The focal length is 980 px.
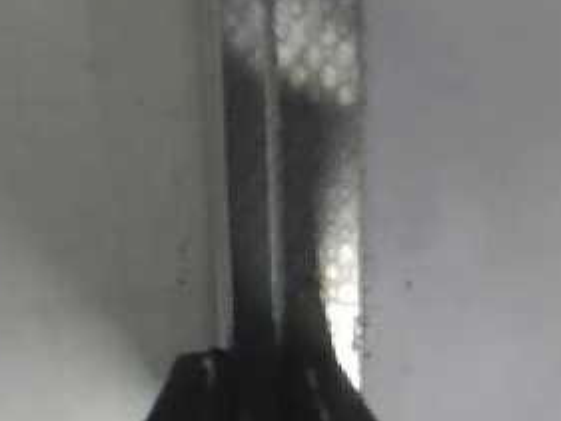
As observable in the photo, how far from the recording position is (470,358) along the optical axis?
4.82 inches

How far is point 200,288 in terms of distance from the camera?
0.375ft

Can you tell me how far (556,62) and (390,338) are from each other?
0.122 ft

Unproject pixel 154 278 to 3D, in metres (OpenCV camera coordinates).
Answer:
(-0.015, 0.008, 0.113)

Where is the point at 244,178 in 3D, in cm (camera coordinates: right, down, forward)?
(-0.4, -0.3, 10.6)

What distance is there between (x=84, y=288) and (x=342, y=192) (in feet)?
0.104

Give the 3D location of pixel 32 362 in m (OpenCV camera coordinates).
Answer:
(-0.030, 0.018, 0.118)

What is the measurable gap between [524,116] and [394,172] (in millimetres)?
16

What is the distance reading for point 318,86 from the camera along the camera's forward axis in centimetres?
10.3

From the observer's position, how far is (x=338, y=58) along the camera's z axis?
103mm

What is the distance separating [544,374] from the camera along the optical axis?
12.6cm

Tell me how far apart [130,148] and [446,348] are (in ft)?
0.150

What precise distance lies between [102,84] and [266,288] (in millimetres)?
29

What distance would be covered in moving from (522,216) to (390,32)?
0.028 metres

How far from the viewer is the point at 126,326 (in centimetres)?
11.5

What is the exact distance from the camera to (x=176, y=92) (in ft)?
0.344

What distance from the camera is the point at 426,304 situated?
0.118 m

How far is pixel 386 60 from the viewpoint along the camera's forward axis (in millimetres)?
106
